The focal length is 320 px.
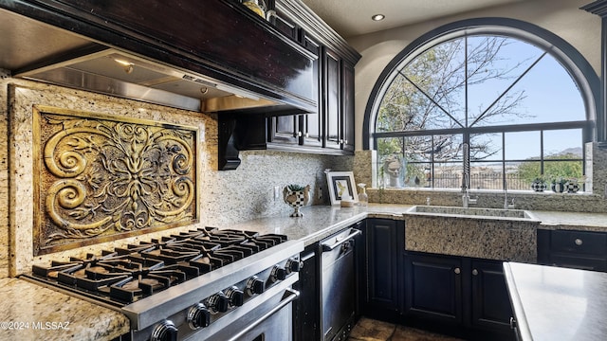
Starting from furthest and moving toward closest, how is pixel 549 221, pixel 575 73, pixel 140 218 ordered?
pixel 575 73 > pixel 549 221 > pixel 140 218

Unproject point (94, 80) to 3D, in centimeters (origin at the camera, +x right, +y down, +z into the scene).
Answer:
(-86, -37, 130)

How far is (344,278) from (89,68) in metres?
1.91

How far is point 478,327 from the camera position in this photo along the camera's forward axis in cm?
224

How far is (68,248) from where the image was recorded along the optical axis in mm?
1261

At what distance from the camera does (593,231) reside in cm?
195

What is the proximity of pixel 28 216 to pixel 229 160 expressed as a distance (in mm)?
1052

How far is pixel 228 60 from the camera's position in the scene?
1.27 metres

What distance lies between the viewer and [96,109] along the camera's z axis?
4.46ft

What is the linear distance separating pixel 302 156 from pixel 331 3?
1.37 meters

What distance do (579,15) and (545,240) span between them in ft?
6.28

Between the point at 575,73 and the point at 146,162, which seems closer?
the point at 146,162

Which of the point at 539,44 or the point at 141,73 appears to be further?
the point at 539,44

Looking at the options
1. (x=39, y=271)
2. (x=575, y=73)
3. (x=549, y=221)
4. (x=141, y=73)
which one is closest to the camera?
(x=39, y=271)

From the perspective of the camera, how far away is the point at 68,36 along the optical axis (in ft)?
2.85

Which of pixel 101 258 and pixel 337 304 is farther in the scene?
pixel 337 304

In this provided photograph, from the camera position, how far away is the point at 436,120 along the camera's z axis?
316 centimetres

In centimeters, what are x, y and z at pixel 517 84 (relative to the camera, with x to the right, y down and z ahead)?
(191, -77, 284)

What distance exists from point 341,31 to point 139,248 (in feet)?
9.51

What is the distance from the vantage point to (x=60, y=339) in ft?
2.29

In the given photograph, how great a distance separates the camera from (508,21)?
2.81 meters

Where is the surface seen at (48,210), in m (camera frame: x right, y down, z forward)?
(-0.96, 0.15, 1.20)

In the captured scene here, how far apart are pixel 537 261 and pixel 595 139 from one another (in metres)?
1.27
